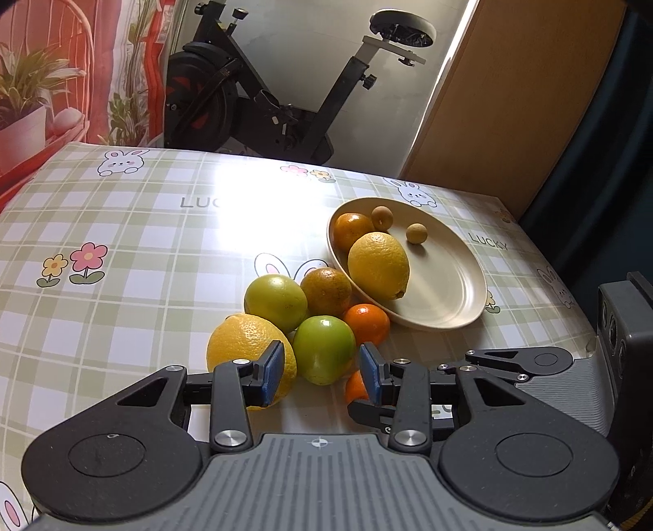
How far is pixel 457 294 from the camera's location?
314 millimetres

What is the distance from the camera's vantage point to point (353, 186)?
0.429m

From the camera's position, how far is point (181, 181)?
1.091ft

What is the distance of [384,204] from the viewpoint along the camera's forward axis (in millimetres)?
367

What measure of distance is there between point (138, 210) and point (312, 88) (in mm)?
1120

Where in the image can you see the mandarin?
(355,386)

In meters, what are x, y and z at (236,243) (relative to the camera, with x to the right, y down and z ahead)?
(-0.081, -0.032, 0.288)

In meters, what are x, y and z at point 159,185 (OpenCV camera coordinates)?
(-0.193, -0.109, 0.319)

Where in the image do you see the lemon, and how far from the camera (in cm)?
(245, 347), 16.5 cm

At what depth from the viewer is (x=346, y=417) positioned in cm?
20.1

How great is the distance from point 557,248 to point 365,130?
3.147ft

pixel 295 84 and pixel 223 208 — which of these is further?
pixel 295 84

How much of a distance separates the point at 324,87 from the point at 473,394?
4.351ft

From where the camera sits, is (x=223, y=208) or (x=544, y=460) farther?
(x=223, y=208)

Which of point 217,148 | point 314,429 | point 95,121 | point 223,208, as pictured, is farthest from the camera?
point 217,148

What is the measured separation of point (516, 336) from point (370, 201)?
0.243 m

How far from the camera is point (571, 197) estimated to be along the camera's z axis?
47.6 centimetres

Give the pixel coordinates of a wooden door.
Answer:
[510, 102]

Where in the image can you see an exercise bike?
(262, 126)

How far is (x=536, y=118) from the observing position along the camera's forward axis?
0.452 m

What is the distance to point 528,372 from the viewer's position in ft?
0.506
